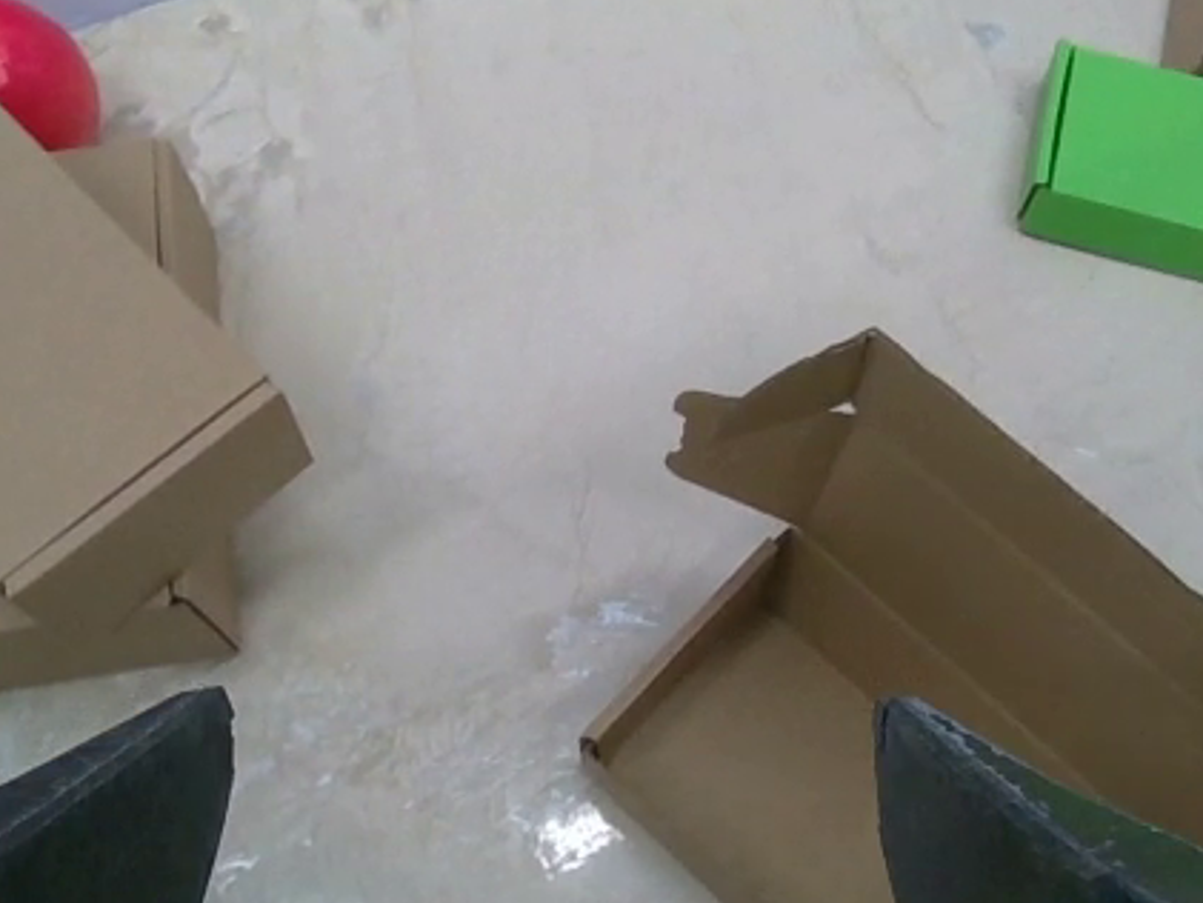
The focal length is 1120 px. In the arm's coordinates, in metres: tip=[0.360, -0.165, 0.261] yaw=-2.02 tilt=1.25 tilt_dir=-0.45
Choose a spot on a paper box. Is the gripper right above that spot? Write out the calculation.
Paper box: pixel (61, 410)
Spot straight below the gripper: (575, 897)
Gap right in the picture: about -0.141 m
Gap up in the picture: about 0.116 m
Picture right, in the arm's axes = (cos(yaw), sin(yaw)) = (cos(-2.02), sin(-2.02)) = (-0.434, -0.901)
Picture up, in the arm's axes = (-sin(yaw), cos(yaw)) = (0.901, -0.434)
Move = gap right * picture right + gap up * picture up = -0.141 * (-0.434, -0.901) + 0.116 * (0.901, -0.434) = (0.166, 0.077) m
Target = tip + move = (0.360, -0.165) + (0.166, 0.077) = (0.526, -0.088) m
Length of the move = sqrt(0.166^2 + 0.077^2) = 0.183 m
Lined up (within 0.02 m)? 0.183 >= 0.02, so no
